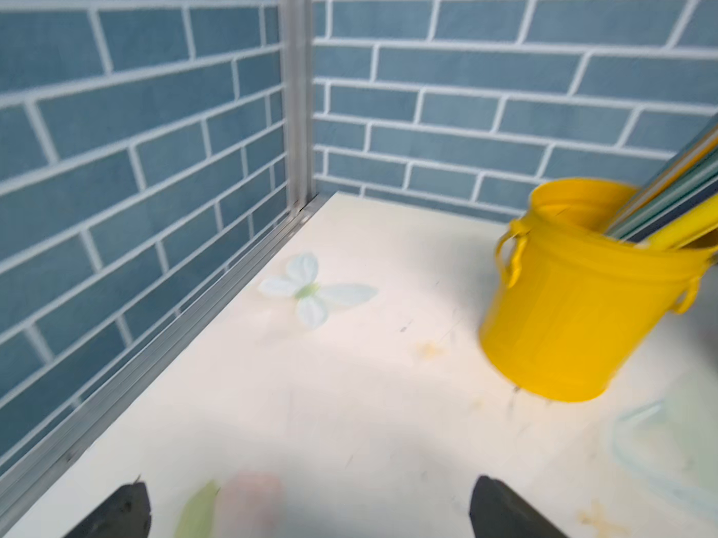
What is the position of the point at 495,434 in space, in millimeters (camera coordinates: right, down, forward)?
(83, 97, 225)

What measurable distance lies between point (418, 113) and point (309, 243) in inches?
8.26

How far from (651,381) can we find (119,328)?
42.0 cm

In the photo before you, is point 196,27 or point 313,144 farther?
point 313,144

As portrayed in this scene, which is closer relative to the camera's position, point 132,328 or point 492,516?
point 492,516

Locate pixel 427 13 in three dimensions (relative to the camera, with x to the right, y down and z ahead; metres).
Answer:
(0.069, -0.258, 0.401)

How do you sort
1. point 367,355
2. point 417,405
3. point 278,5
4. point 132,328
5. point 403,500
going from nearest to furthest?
point 403,500
point 417,405
point 367,355
point 132,328
point 278,5

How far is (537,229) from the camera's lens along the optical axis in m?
0.228

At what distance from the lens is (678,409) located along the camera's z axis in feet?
0.838

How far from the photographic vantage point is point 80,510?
0.549 feet

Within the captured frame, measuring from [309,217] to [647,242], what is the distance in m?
0.344

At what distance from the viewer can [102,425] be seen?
209 millimetres

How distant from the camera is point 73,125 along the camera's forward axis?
0.215m

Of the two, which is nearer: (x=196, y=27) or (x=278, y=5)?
(x=196, y=27)

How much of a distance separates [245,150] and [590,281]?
0.354m

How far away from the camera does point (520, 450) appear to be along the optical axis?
21.9 cm

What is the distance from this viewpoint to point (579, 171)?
436 millimetres

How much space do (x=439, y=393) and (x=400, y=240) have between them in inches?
7.81

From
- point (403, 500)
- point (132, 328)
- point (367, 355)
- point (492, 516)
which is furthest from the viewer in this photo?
point (132, 328)

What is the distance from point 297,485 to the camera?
18.7cm

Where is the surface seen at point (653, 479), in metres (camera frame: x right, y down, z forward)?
(0.165, 0.112, 0.216)

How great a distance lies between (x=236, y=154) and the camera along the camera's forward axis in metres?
0.391

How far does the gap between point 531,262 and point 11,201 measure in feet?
1.076
